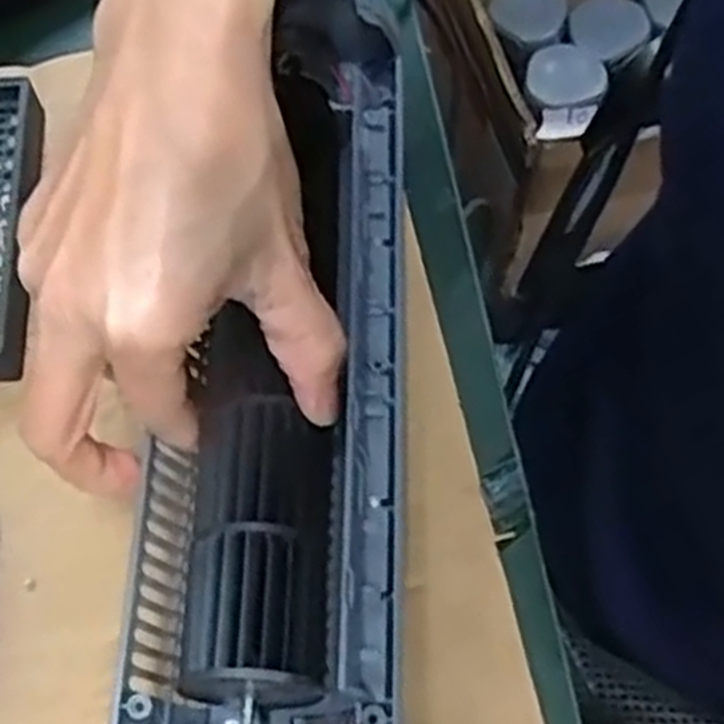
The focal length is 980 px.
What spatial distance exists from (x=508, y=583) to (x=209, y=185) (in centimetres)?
18.2

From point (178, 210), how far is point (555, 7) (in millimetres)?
859

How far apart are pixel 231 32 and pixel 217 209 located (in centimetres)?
4.6

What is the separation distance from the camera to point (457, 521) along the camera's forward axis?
1.186 feet

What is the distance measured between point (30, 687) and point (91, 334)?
145mm

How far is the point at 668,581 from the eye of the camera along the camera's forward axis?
1.221ft

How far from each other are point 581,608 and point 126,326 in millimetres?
228

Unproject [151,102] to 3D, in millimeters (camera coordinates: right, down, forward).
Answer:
(-55, -67, 259)

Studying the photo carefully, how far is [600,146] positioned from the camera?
622 mm

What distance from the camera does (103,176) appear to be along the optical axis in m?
0.263

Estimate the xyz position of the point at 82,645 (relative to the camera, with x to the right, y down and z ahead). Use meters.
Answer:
(-0.100, 0.101, 0.338)

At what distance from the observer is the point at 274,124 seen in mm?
275

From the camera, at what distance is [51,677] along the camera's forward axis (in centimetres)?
33.2

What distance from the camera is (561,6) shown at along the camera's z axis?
102.5 cm

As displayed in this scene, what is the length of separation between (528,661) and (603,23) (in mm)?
826

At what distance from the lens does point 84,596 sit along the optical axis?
1.140ft

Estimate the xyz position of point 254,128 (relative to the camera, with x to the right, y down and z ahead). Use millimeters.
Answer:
(-29, -62, 268)

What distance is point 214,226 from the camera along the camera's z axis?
0.862 ft
